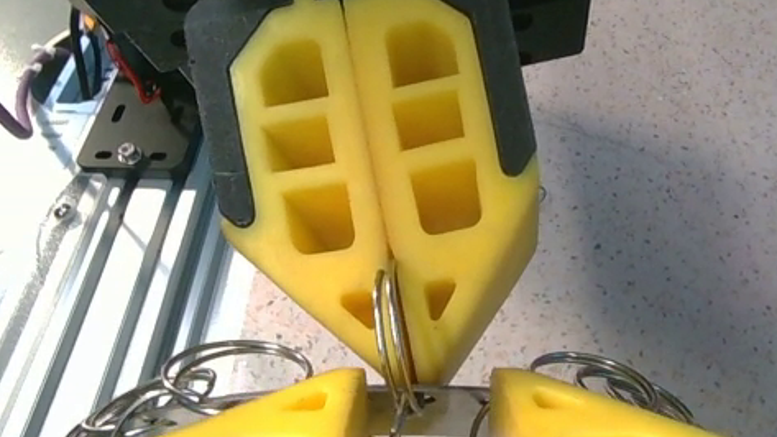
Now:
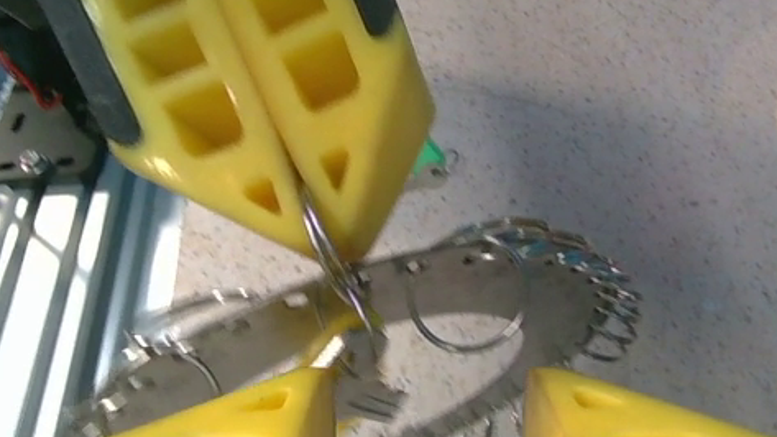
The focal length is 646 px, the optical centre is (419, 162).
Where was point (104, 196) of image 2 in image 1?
[191, 194]
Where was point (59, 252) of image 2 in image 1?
[144, 244]
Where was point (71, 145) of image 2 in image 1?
[165, 140]
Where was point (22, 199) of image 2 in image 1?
[115, 188]
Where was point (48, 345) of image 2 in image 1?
[126, 336]
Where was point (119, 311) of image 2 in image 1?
[194, 309]
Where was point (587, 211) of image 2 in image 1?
[675, 265]
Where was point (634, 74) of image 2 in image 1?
[736, 126]
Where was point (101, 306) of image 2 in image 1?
[178, 303]
